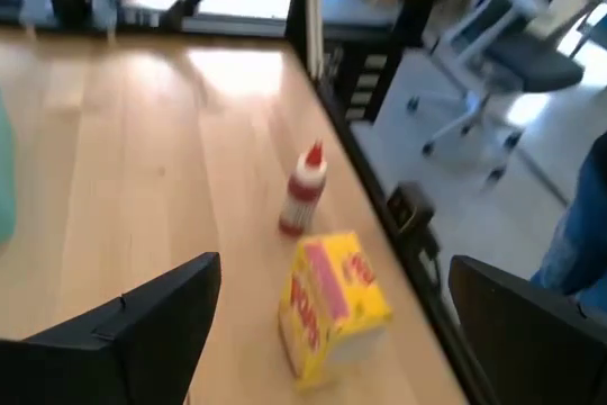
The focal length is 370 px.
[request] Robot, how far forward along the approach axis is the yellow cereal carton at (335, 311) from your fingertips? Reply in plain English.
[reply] Moving straight along its axis, the tool tip reaches the level of the yellow cereal carton at (335, 311) after 3.3 inches.
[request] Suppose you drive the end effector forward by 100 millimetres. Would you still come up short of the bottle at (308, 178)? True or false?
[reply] True
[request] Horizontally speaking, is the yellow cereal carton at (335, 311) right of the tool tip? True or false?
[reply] True
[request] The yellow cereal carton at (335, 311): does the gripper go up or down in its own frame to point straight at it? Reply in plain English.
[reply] In the end effector's frame, pointing straight at the yellow cereal carton at (335, 311) requires the gripper to move down.
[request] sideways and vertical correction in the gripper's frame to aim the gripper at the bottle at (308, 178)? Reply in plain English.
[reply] The sideways and vertical offset from the gripper's axis to the bottle at (308, 178) is 0.1 inches left and 1.3 inches down.
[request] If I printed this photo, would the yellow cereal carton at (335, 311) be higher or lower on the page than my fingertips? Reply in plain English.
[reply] The yellow cereal carton at (335, 311) is lower in the photo.
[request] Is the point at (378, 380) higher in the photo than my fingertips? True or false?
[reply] False.
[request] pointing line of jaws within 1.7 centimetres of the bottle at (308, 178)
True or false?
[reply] False
